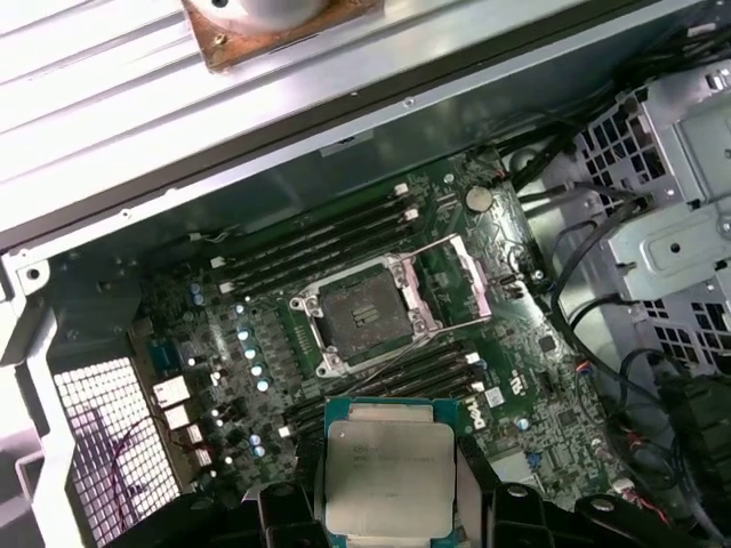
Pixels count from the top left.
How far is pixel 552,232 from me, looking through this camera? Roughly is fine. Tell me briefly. The depth is 363 millimeters.
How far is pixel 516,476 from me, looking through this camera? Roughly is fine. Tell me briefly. The depth is 337 millimeters.
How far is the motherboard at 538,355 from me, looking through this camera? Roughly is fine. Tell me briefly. The depth is 347 millimeters.
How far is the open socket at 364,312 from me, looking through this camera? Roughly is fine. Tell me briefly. The depth is 347 millimeters.
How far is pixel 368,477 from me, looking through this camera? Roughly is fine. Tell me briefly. The depth is 151 millimeters.
